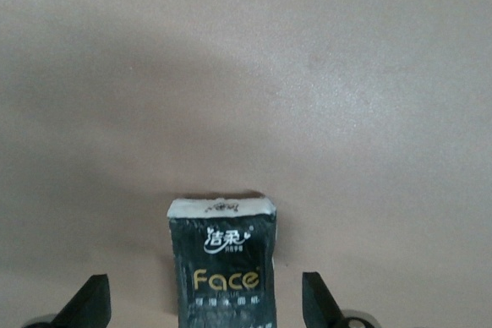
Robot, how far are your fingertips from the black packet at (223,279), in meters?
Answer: 0.014
